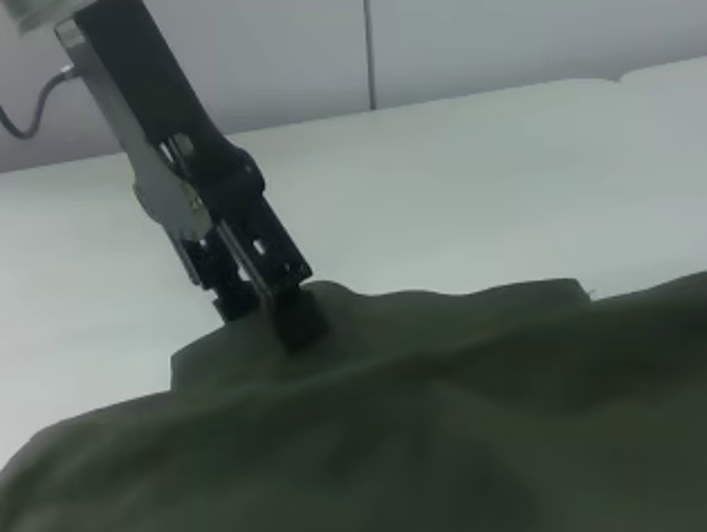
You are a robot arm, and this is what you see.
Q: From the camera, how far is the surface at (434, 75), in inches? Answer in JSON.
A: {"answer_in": 34.6}
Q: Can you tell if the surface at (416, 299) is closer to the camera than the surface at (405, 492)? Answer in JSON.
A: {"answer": false}
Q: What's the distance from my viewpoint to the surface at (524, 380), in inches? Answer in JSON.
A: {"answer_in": 20.5}
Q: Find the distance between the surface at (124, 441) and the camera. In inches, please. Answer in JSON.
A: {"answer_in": 19.6}
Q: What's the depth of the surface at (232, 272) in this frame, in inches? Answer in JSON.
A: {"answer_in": 22.4}
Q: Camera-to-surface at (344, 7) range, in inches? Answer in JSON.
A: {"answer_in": 33.2}
